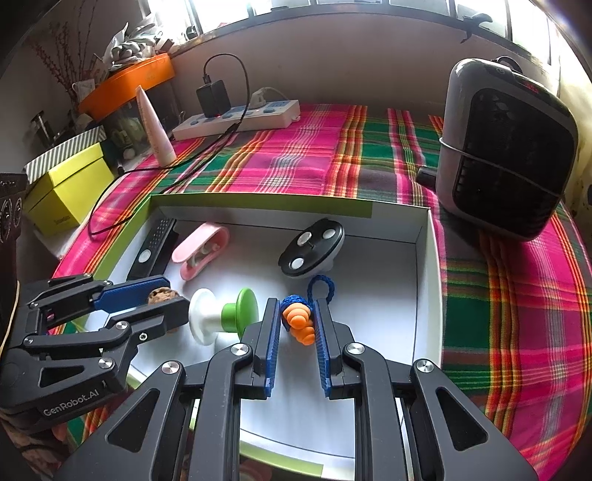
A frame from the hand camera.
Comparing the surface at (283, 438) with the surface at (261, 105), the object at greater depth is the surface at (261, 105).
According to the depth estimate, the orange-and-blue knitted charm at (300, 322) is 10.9 cm from the camera.
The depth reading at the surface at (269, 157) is 24.9 cm.
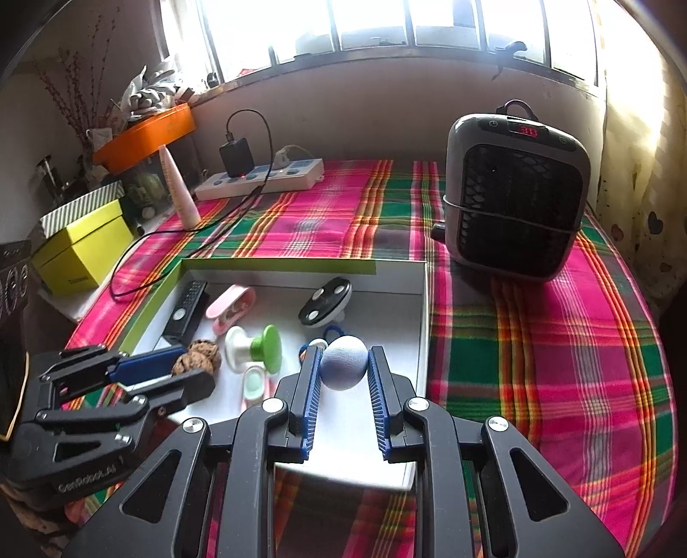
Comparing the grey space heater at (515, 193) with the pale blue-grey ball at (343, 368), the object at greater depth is the grey space heater.
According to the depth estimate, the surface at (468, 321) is 18.2 cm from the camera.
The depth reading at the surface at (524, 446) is 5.2 cm.
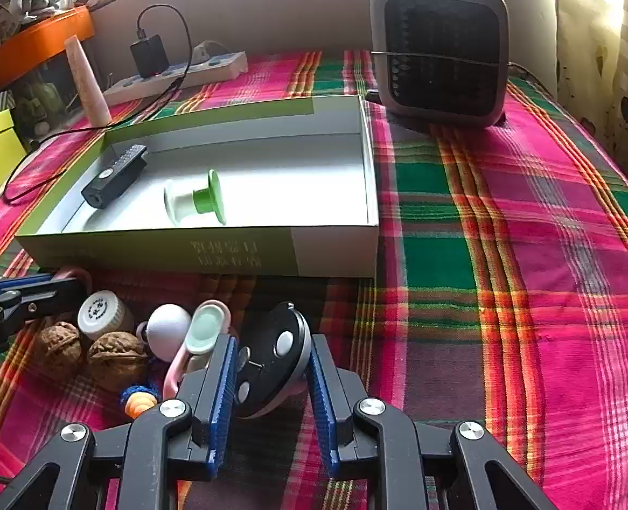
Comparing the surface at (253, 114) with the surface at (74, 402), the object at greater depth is the surface at (253, 114).
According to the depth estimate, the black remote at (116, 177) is 22.0 cm from the camera.
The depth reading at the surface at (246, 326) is 14.9 cm.
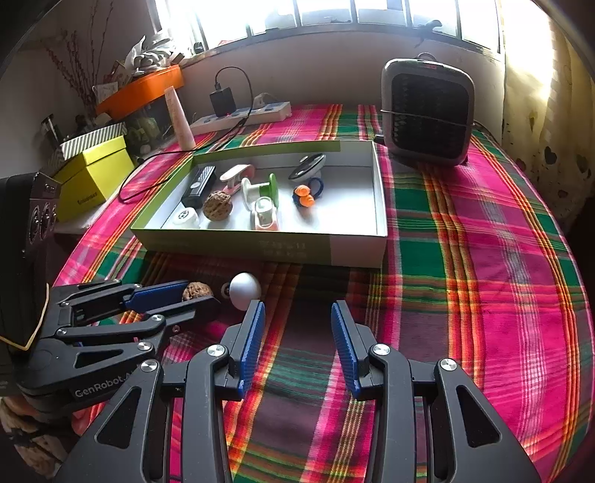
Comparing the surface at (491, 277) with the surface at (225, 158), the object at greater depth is the surface at (225, 158).
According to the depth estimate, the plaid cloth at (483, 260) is 14.6 cm from the camera.
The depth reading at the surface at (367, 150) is 23.2 cm.
